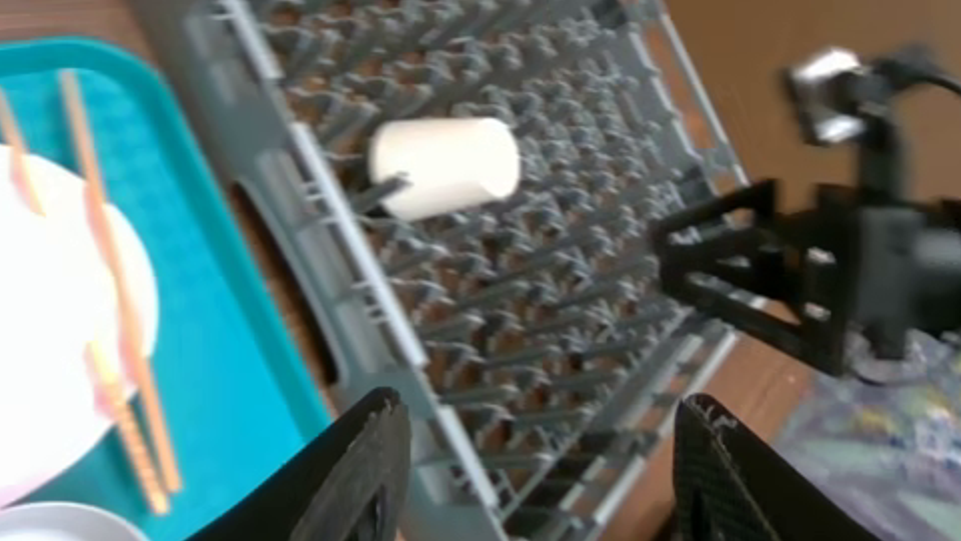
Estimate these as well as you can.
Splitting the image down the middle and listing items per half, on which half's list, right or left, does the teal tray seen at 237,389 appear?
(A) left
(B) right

A

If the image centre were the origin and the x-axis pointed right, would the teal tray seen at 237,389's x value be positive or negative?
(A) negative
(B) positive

A

